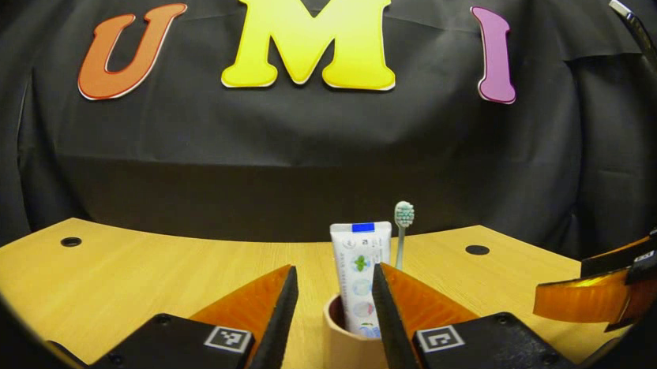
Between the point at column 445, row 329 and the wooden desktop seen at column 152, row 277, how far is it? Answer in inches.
Around 15.2 inches.
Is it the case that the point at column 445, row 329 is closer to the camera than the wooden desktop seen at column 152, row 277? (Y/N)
Y
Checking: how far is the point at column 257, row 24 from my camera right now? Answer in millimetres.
Maybe 390 millimetres.
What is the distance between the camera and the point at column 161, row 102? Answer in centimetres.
The depth is 38.2 centimetres.
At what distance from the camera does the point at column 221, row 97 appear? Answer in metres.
About 0.402 metres from the camera.
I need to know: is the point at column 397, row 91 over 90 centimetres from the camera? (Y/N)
N
